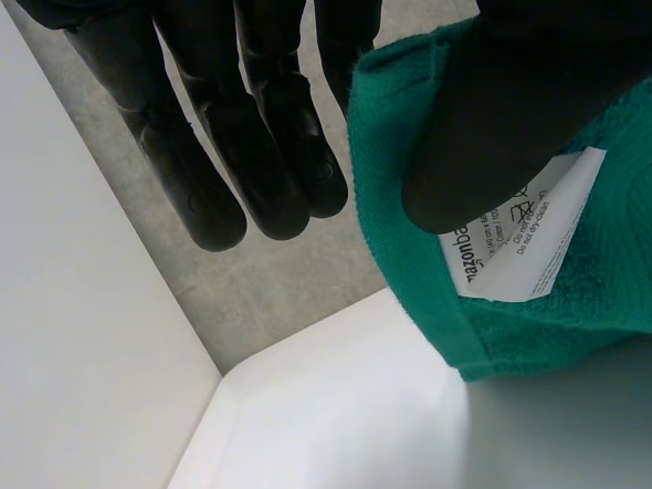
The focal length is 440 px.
Prompt: quick check: pixel <382, 360> or pixel <139, 194> closer to cam?
Response: Pixel <382, 360>.

Prompt: Estimate depth: pixel <292, 294>.
Response: About 26.3 in.

Prompt: From the camera, how far is pixel <52, 135>?
Response: About 21.9 in.

